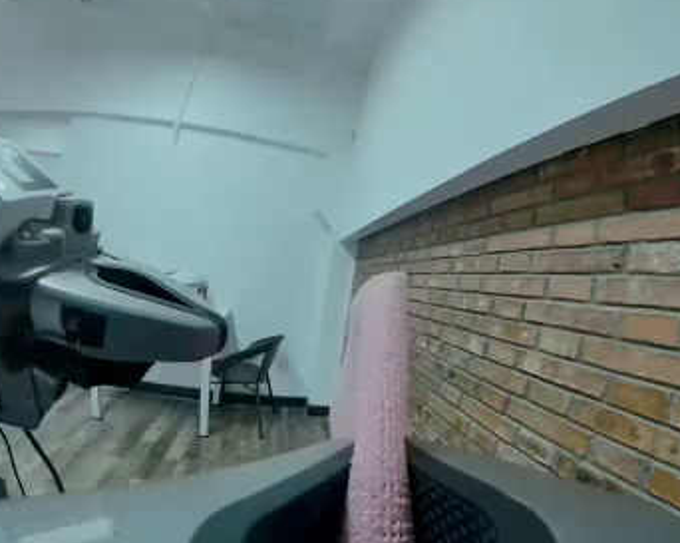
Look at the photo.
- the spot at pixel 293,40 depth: 2.4 metres
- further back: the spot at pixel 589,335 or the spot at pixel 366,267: the spot at pixel 366,267
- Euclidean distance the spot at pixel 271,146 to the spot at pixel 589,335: 2.5 metres
